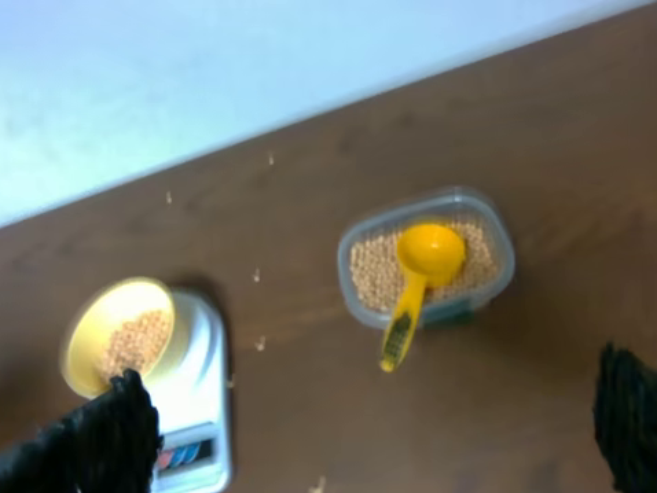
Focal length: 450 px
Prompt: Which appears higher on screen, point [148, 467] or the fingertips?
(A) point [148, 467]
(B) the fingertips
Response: B

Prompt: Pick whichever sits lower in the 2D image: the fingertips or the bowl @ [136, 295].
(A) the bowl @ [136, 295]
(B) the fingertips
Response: B

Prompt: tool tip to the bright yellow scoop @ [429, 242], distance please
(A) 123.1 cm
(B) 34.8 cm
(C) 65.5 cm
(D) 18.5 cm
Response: B

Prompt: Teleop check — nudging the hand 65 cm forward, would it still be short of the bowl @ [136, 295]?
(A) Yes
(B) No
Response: B

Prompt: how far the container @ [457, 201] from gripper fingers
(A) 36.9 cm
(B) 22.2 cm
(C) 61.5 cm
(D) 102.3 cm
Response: A

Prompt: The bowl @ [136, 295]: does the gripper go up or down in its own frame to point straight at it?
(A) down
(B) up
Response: A

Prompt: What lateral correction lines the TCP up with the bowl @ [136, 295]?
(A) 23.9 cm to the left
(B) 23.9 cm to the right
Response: A

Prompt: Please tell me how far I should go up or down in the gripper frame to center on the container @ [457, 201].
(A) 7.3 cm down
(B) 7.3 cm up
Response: A

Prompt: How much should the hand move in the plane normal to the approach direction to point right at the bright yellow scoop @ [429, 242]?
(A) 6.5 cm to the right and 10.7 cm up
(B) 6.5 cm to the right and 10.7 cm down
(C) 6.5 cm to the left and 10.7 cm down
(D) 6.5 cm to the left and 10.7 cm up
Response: B

